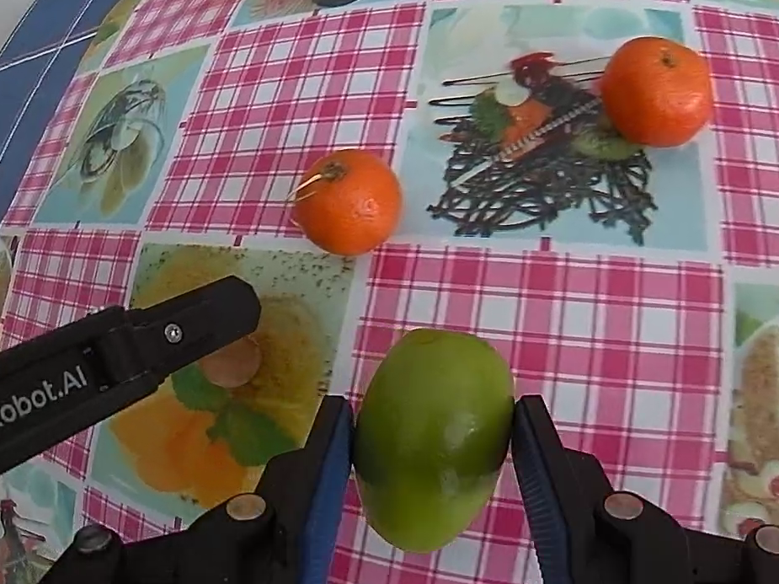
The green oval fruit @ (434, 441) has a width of 0.033 m.
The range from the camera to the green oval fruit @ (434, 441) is 0.103 m.
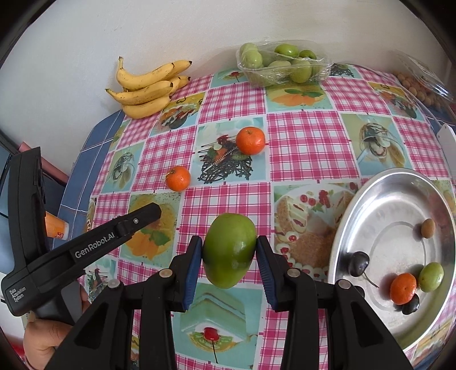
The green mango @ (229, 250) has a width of 0.033 m.
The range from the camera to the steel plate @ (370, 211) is 0.158 m.
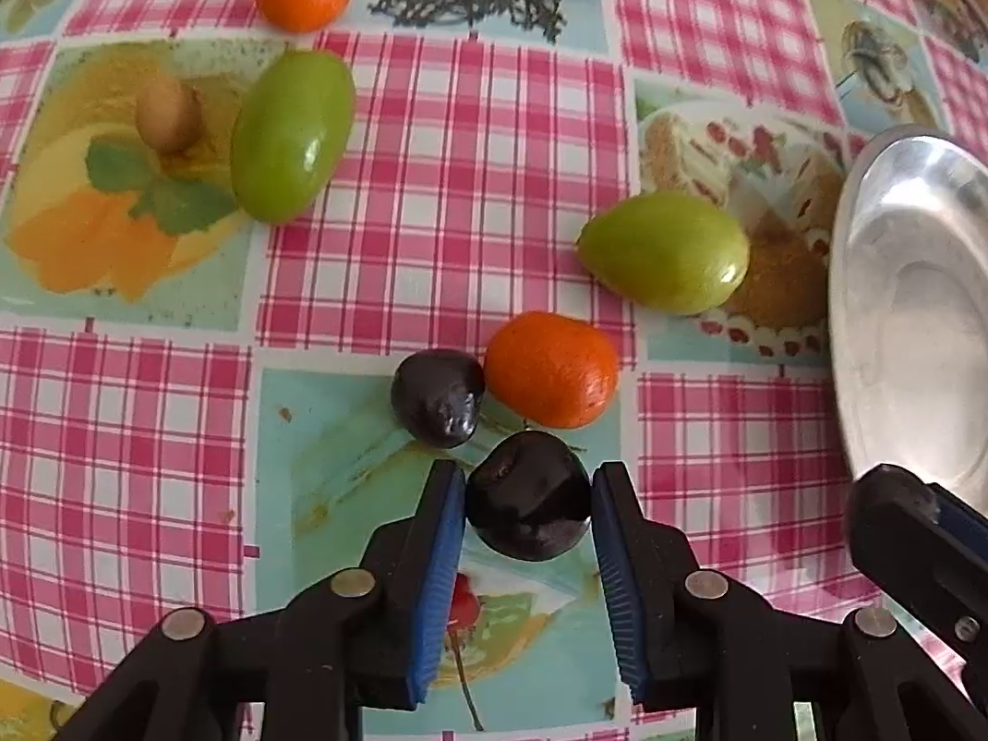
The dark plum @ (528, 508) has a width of 0.030 m.
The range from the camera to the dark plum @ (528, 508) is 0.121 m.
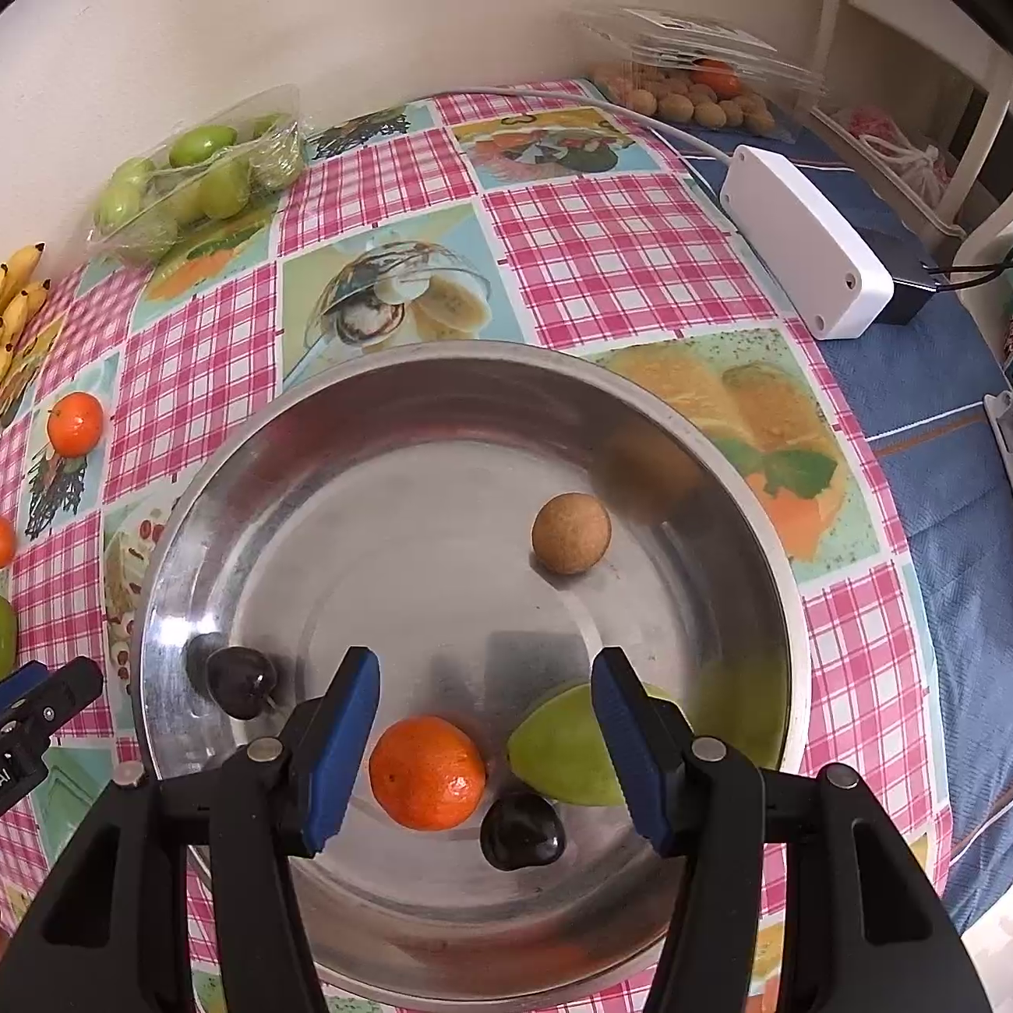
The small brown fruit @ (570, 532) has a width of 0.027 m.
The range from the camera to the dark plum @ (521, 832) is 0.126 m.
